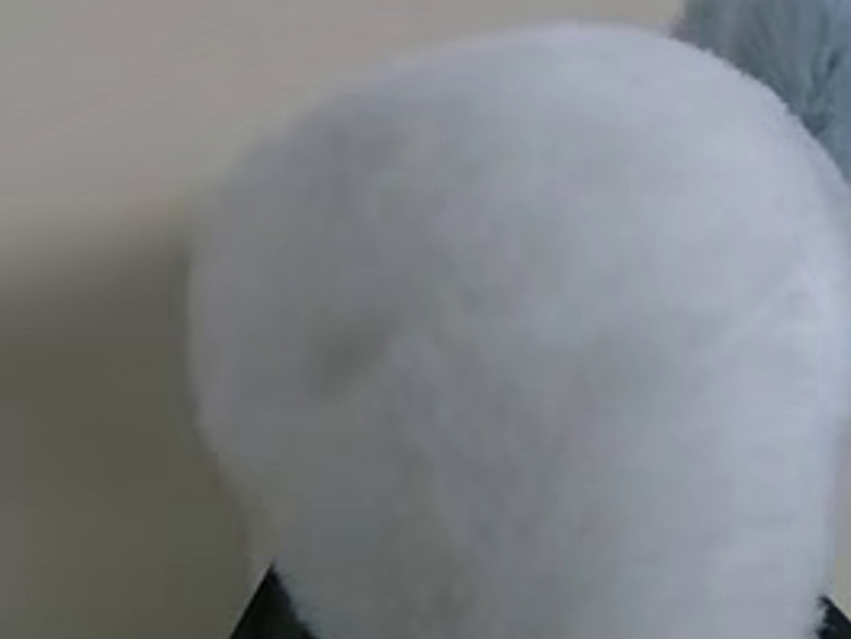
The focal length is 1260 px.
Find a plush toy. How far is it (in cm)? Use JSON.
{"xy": [525, 303], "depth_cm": 6.3}
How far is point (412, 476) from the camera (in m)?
0.064
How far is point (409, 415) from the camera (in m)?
0.065
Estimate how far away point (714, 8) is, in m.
0.098
